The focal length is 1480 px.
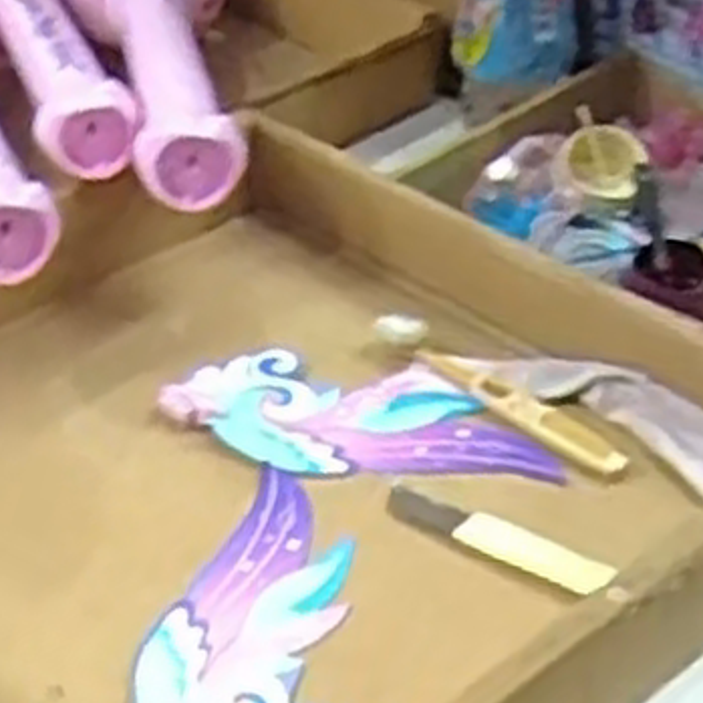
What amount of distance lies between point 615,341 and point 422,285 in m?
0.115

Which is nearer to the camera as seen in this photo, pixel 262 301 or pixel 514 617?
pixel 514 617

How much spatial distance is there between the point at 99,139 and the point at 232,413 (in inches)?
6.55

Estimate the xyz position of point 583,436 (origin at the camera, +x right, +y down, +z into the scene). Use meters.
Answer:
(0.096, 0.035, 0.624)

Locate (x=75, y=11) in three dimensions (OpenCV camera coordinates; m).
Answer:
(-0.164, -0.203, 0.876)

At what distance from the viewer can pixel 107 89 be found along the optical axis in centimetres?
71.1

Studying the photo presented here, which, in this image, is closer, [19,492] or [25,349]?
[19,492]

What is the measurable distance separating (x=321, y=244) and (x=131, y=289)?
0.369ft

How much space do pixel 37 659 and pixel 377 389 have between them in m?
0.203

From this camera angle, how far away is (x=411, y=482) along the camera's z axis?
0.608 metres

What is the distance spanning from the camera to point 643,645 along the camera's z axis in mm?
494

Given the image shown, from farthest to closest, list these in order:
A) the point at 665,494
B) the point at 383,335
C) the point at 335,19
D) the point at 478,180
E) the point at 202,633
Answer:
the point at 335,19 → the point at 478,180 → the point at 383,335 → the point at 665,494 → the point at 202,633

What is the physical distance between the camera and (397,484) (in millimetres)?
604

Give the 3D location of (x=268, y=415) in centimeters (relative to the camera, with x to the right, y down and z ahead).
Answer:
(-3.6, 2.8, 64.3)

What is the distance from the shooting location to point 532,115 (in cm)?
75.9

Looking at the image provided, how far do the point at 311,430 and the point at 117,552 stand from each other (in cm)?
10.1

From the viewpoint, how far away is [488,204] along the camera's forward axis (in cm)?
76.6

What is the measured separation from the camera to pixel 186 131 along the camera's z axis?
675 mm

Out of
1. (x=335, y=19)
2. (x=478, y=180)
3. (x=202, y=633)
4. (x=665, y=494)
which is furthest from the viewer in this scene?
(x=335, y=19)

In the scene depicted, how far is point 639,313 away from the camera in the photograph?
0.625m

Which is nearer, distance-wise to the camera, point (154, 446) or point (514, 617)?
point (514, 617)

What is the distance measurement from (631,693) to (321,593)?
12.0 cm

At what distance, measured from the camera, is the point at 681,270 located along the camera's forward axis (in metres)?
0.693
